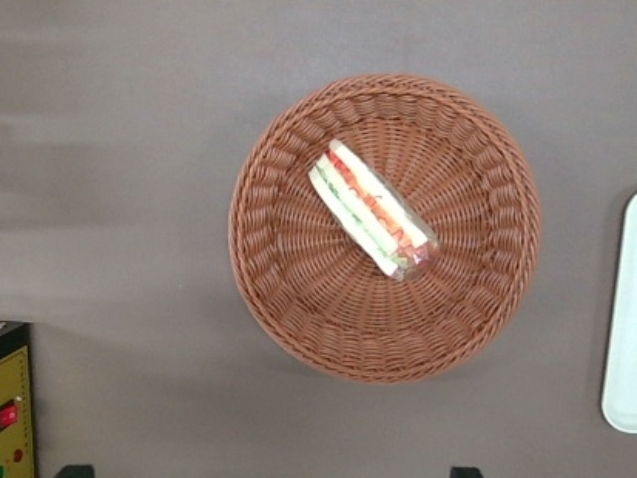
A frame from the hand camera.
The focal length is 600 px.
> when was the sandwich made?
can't tell from the photo
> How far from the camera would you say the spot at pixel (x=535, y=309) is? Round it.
About 24 inches from the camera.
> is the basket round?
yes, it's round
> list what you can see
A wrapped sandwich in a round wicker basket, part of a white tray-like item on the right, a yellow and black box with a red switch on the left, and two small dark shapes at the bottom edge, all over a grey surface.
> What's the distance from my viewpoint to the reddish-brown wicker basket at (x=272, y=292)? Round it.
About 24 inches from the camera.
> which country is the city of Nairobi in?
Kenya
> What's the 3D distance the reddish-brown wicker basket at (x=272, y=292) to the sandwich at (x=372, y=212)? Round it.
Straight line: 6 inches.
